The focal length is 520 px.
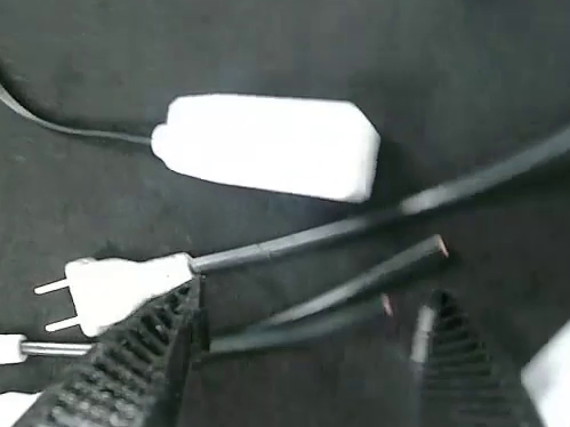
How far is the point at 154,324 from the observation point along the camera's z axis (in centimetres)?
11.1

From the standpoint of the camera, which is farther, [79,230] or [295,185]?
[79,230]

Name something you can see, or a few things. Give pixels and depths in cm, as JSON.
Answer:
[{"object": "white rectangular outlet block", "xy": [267, 148], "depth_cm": 12.2}]

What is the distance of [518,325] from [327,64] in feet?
0.280

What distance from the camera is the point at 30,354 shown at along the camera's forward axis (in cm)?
17.4

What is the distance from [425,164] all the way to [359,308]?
0.143 feet

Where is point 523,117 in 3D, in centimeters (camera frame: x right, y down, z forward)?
(5.9, -2.4, 13.4)

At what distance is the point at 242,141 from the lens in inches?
4.88

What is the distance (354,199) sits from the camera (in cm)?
13.0

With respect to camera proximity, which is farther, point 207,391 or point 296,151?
point 207,391

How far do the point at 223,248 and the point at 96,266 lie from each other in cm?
4.1

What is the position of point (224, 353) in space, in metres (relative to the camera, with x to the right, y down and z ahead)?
(-0.019, 0.044, 0.160)

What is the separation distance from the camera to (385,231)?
0.145 meters

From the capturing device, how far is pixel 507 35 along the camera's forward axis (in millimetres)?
133

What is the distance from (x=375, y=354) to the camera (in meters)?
0.148

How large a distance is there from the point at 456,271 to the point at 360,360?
37mm

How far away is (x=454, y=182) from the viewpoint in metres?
0.139
